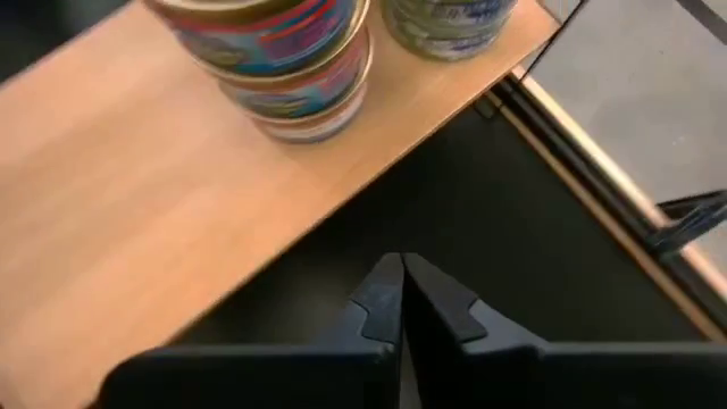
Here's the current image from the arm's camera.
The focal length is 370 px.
Input: Let me know the depth of the surface at column 347, row 245.
Output: 35.7 cm
Input: The surface at column 376, row 309 further away than the surface at column 537, row 320? (Y/N)
Output: N
Input: Is the surface at column 234, row 132 at a shallower depth than the surface at column 653, row 168? (Y/N)
Output: Y
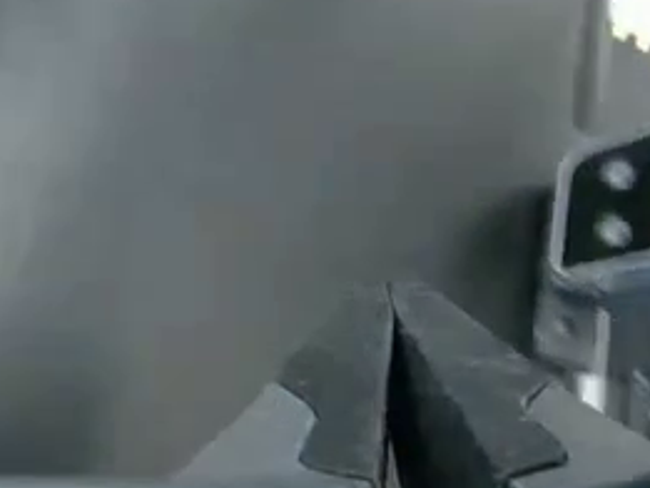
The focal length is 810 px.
Input: Let me know the depth of the surface at column 561, row 48.
Output: 28.6 cm
Input: Is the surface at column 36, row 140 at a shallower depth than the surface at column 339, row 220? (Y/N)
Output: Y
